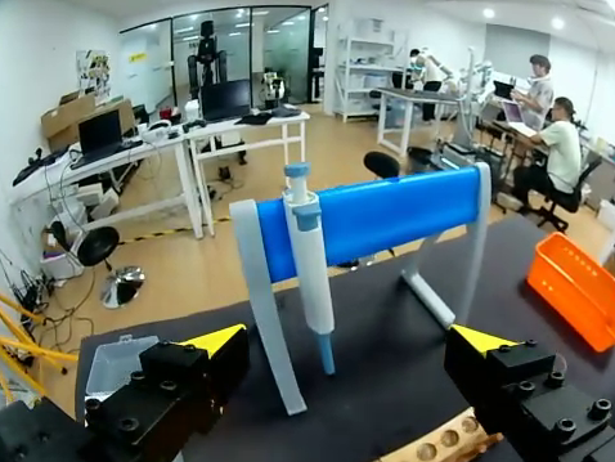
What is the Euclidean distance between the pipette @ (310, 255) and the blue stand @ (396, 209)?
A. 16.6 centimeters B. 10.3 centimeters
B. 10.3 centimeters
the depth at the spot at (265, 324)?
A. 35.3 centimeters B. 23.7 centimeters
B. 23.7 centimeters
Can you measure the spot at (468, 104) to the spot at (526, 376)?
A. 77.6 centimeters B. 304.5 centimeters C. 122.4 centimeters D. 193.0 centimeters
B. 304.5 centimeters
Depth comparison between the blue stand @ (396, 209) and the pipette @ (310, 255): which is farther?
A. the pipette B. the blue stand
B. the blue stand
